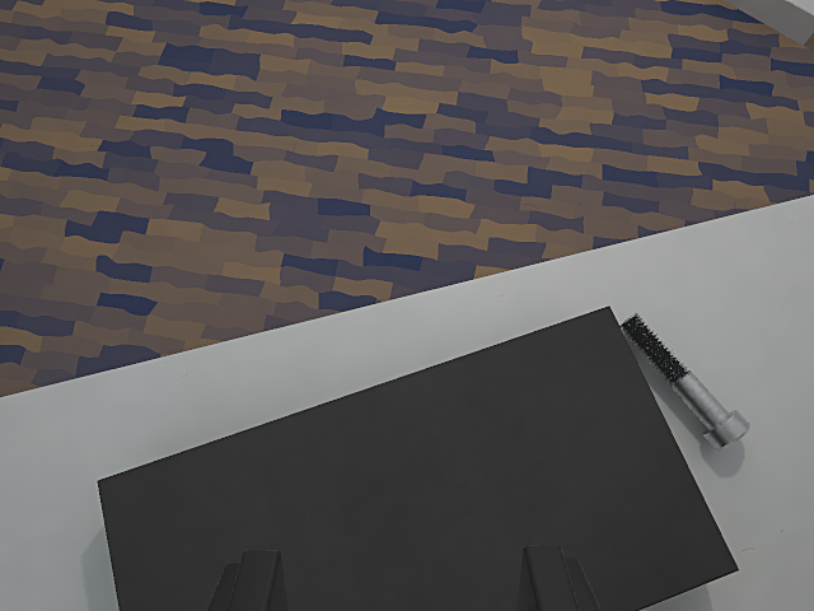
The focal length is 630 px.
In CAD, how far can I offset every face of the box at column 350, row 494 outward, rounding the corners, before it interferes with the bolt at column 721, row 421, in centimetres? 1.0
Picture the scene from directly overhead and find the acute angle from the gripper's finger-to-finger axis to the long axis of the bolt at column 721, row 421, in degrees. 55
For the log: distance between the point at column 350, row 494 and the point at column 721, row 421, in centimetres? 16.5
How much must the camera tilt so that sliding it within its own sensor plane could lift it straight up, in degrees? 70
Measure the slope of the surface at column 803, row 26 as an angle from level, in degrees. 90
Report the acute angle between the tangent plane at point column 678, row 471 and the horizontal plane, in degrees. 0
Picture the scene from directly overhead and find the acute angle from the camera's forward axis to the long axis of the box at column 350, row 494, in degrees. 71
